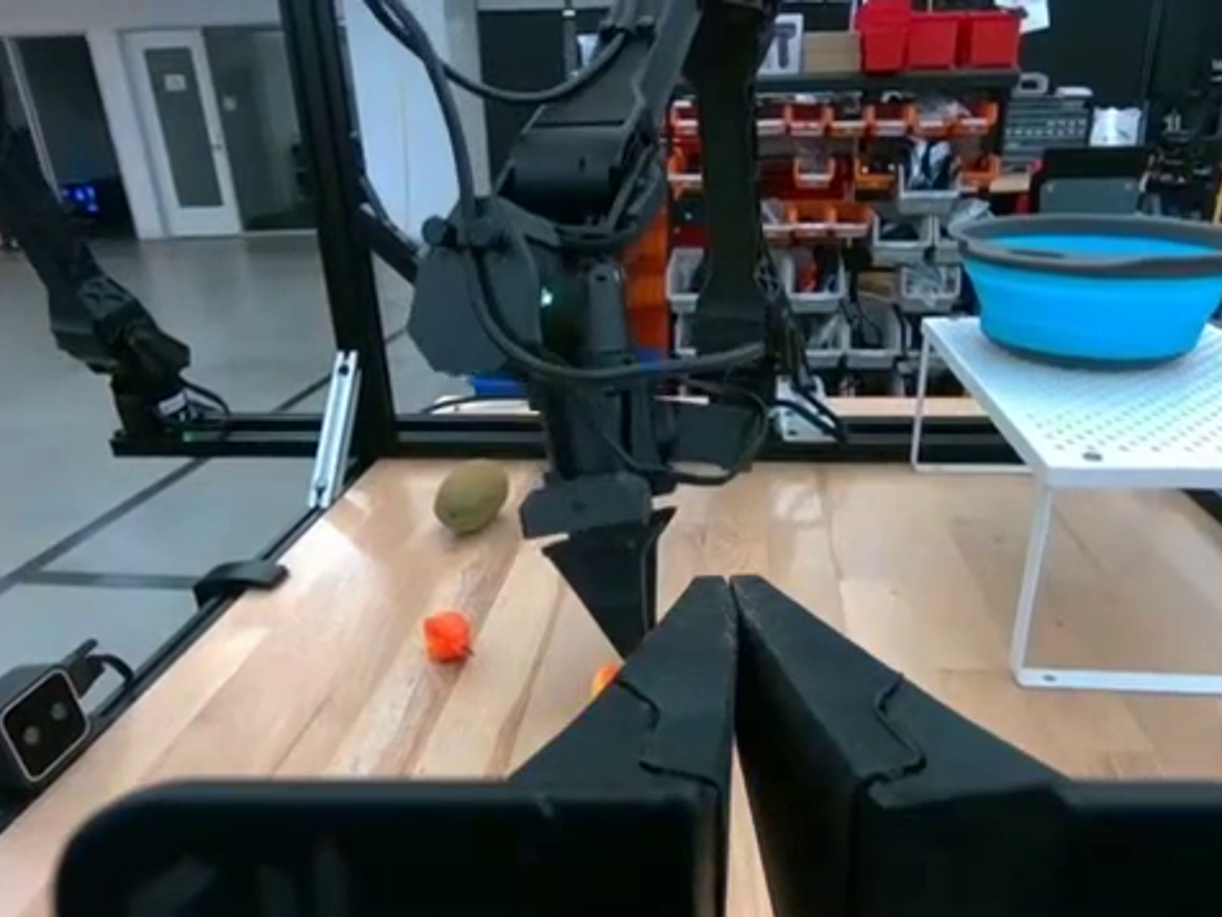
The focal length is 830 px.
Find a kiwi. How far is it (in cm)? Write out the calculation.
Location: (471, 497)
Edges: (444, 524), (500, 467)
Span in the image = sqrt((500 - 444)^2 + (524 - 467)^2) = 80 px
Real span: about 6.6 cm
Distance from the camera = focal length * real span / span in the image = 830 * 6.6 / 80 = 68.5 cm
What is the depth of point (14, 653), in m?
1.93
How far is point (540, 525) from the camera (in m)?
0.36
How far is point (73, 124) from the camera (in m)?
4.91
